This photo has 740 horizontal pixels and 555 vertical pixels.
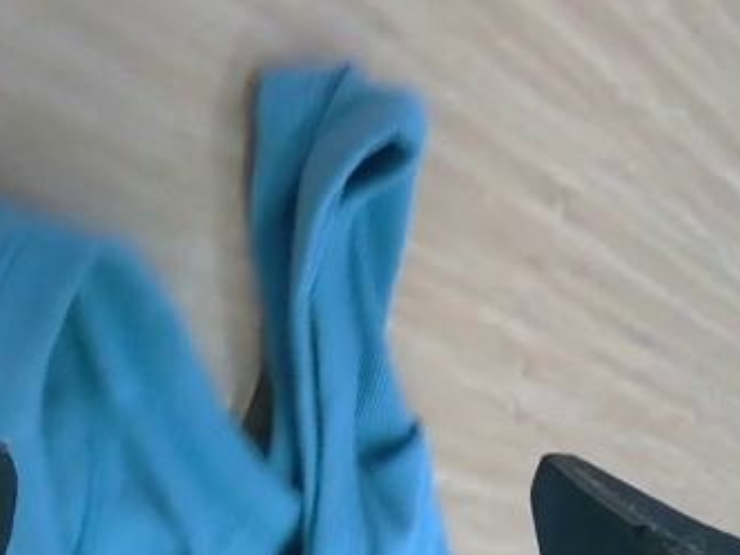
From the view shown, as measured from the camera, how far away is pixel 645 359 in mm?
396

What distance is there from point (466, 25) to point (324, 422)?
0.14 meters

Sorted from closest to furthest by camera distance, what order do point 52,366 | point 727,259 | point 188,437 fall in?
point 52,366 → point 188,437 → point 727,259

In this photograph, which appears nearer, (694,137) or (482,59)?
(482,59)

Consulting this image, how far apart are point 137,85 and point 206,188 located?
3.5cm

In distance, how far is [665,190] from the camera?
0.39 metres

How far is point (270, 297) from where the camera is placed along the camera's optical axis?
0.890 feet

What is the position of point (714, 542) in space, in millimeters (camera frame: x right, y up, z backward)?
(39, -30, -100)

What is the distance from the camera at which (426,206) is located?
30.6 cm

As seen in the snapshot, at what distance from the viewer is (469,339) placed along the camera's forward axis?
329 millimetres

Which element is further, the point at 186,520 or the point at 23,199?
the point at 186,520

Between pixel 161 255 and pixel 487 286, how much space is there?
131 millimetres

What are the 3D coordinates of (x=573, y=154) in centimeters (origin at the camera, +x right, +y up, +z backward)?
(7.7, 4.6, -34.8)

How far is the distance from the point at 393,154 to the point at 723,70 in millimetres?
202

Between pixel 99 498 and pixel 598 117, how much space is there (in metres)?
0.24

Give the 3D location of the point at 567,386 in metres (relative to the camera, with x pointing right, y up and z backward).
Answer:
(0.081, -0.046, -0.367)

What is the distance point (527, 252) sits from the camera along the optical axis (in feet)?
1.11

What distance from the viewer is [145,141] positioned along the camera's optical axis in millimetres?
242

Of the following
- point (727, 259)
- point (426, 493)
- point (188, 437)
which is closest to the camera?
point (188, 437)

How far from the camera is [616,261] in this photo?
14.69 inches

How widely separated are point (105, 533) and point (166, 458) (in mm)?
27

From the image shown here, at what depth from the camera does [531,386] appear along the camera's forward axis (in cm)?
35.3

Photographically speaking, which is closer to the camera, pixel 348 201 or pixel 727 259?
pixel 348 201
